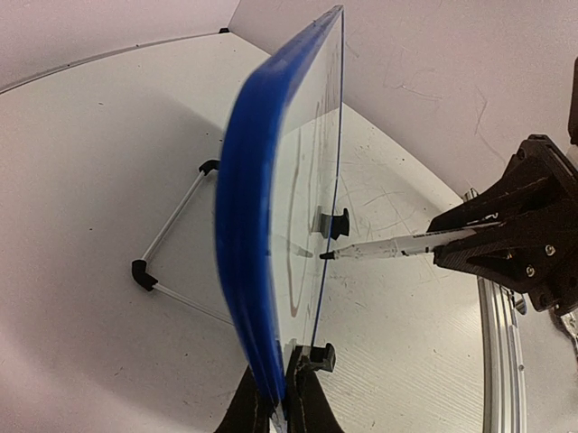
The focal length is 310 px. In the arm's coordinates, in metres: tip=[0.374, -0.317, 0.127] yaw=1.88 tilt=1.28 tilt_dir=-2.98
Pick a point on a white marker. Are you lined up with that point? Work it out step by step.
White marker: at (418, 244)
Going straight down, the gripper lands at: (201, 408)
Gap right in the picture ≈ 0.058 m
Gap up in the picture ≈ 0.054 m
Picture right, in the arm's axes = (cos(yaw), sin(yaw)) = (cos(1.88), sin(1.88)) = (-0.304, 0.953)
Picture up, in the arm's axes = (-sin(yaw), cos(yaw)) = (-0.953, -0.304)
Move = gap right · picture right + gap up · picture up = 0.058 · (-0.304, 0.953) + 0.054 · (-0.953, -0.304) = (-0.069, 0.039) m
Target = tip + move = (0.374, -0.317) + (-0.069, 0.039) = (0.305, -0.278) m
Distance to move = √((-0.069)² + 0.039²) = 0.079 m
Lined up (within 0.02 m)? 0.079 ≥ 0.02, so no
